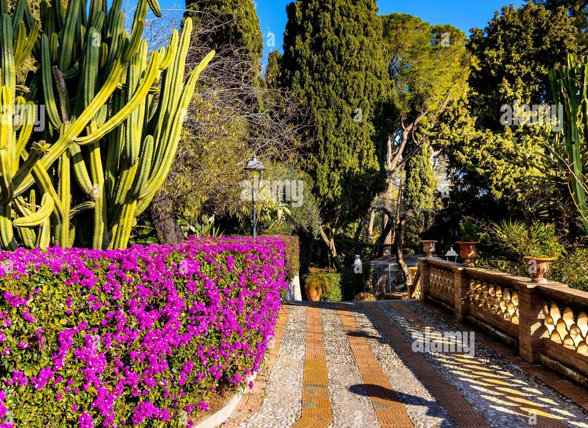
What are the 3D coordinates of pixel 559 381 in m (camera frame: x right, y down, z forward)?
(2.85, 1.81, 4.76)

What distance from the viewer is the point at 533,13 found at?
51.2ft

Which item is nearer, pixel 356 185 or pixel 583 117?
pixel 583 117

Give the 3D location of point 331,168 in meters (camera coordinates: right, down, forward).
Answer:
(1.48, -1.82, 17.45)

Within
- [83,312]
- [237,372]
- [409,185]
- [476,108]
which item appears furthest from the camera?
[409,185]

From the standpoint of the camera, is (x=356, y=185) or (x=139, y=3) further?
(x=356, y=185)

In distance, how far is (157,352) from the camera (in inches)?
114

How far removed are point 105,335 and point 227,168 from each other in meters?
6.89

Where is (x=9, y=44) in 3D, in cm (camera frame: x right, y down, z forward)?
(-260, -155, 381)

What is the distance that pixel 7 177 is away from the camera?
3.44 meters

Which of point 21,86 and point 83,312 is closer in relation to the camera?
point 83,312

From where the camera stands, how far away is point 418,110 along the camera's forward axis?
23.9 meters

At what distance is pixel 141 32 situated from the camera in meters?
4.27

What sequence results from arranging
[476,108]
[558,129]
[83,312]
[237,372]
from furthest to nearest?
[476,108]
[558,129]
[237,372]
[83,312]

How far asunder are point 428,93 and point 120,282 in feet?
75.8

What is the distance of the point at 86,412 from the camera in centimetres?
231

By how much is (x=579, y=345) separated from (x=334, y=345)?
3072 millimetres

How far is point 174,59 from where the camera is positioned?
4916mm

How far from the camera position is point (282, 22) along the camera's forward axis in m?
19.5

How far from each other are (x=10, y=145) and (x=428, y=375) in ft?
15.9

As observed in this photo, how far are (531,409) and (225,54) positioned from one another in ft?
45.3

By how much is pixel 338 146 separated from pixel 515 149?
247 inches

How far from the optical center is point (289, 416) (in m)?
3.86
